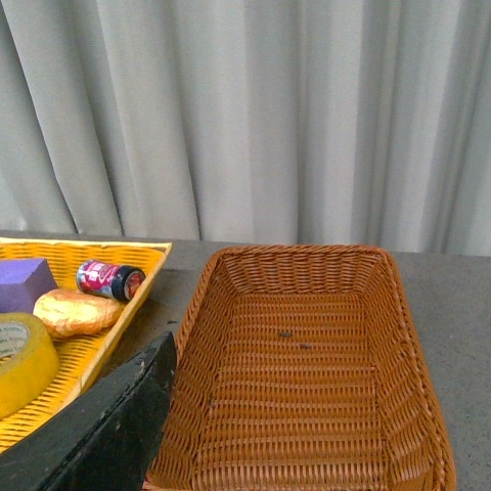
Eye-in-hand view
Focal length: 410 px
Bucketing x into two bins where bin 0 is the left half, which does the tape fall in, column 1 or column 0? Column 0
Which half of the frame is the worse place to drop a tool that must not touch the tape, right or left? Left
